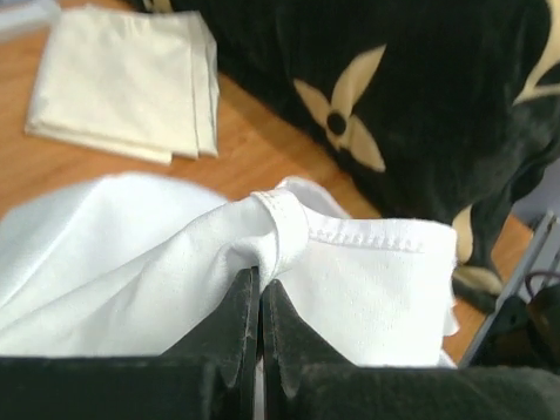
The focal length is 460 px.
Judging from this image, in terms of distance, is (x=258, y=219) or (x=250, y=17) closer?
(x=258, y=219)

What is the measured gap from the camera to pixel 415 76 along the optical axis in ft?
1.558

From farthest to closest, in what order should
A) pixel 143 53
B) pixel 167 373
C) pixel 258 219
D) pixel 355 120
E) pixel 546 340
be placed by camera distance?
pixel 143 53 > pixel 355 120 > pixel 546 340 > pixel 258 219 > pixel 167 373

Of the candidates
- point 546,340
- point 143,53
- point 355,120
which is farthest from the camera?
point 143,53

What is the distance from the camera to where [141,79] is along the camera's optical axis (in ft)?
1.874

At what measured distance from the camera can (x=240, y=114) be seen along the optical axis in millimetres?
619

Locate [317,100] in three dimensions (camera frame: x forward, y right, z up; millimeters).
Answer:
(552, 44, 130)

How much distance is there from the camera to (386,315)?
156mm

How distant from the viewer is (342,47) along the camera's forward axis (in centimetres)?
49.8

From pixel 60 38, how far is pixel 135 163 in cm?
20.4

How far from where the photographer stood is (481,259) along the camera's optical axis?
548mm

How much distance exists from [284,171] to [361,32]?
186 mm

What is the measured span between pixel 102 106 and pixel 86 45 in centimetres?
10.9

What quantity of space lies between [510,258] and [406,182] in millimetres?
231

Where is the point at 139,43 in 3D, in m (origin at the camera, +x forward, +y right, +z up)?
(0.607, -0.187, 0.220)

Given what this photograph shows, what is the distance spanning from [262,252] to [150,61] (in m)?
0.521

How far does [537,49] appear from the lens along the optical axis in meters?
0.442

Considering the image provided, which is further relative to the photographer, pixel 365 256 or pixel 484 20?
pixel 484 20

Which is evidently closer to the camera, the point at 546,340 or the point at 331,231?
the point at 331,231

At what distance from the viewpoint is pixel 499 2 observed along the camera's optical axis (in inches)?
17.26

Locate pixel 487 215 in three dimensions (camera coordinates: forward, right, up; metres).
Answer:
(0.554, 0.247, -0.007)

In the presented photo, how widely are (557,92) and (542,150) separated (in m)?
0.086

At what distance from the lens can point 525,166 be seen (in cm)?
53.6
